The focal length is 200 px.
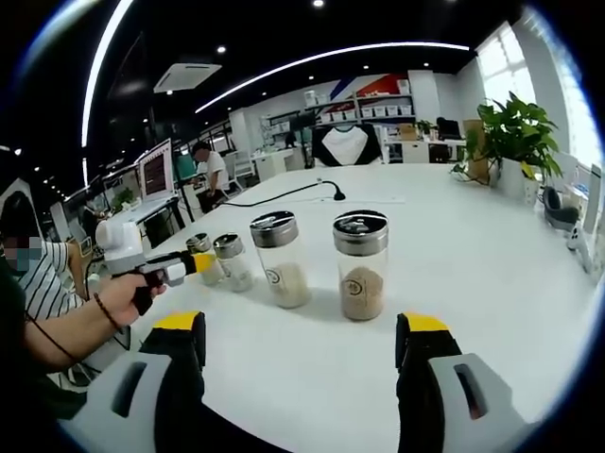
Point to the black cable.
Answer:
(284, 193)

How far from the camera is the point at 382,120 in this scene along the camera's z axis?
157.10 inches

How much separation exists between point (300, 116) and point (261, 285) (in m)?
4.072

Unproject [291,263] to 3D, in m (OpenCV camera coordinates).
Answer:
(-0.010, 0.043, 0.226)

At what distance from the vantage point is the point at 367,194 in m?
0.598

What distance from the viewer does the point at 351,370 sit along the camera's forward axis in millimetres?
156

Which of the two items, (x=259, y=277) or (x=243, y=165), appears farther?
(x=243, y=165)

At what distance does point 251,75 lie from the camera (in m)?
3.348

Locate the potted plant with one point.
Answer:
(515, 132)

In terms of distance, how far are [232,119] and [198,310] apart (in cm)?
656.1

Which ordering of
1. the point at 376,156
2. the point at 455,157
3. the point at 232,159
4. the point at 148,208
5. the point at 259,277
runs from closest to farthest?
the point at 259,277 → the point at 148,208 → the point at 376,156 → the point at 232,159 → the point at 455,157

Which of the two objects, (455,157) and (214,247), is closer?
(214,247)

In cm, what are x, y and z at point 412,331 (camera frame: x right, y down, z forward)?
(5.6, 5.2, 7.7)

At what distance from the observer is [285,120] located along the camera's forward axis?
5.235 metres

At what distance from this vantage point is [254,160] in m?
3.572

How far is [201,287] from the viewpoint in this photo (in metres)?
0.326

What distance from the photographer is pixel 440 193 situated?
0.501 metres

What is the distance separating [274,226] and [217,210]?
640 mm

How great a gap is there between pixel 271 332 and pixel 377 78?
5.664 metres
